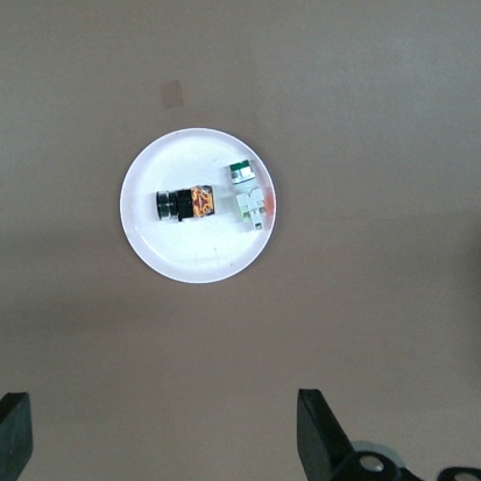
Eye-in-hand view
Compared with the switch at (x=247, y=192), the jaws are further to the left in the image.
The vertical direction in the image that takes the gripper toward the switch at (x=247, y=192) is up.
